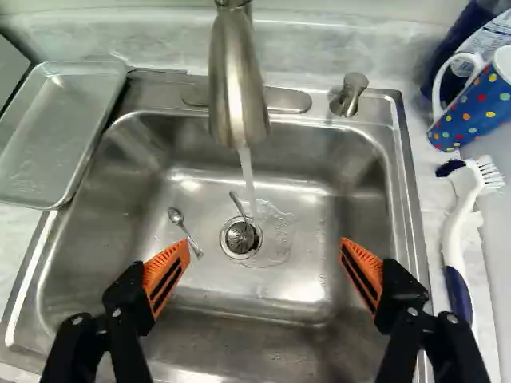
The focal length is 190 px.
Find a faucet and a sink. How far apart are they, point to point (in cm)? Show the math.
Faucet: at (238, 88), depth ~ 14.3 cm
Sink: at (255, 339), depth ~ 35.7 cm
Gap across the image ~ 34.8 cm
Depth gap = 35.7 - 14.3 = 21.4 cm
Distance = sqrt(gap across the image**2 + depth gap**2) = sqrt(34.8**2 + 21.4**2) = 40.9 cm
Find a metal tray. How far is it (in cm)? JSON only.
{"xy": [56, 132], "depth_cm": 37.1}
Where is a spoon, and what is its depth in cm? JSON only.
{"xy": [177, 218], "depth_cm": 52.3}
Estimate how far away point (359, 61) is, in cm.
36.9
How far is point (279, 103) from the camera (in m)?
0.383
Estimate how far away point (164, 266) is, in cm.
13.8
